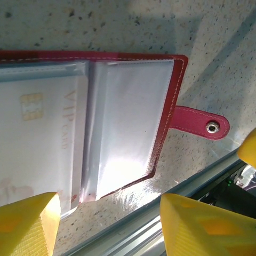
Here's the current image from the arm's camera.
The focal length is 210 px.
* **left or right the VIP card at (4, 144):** left
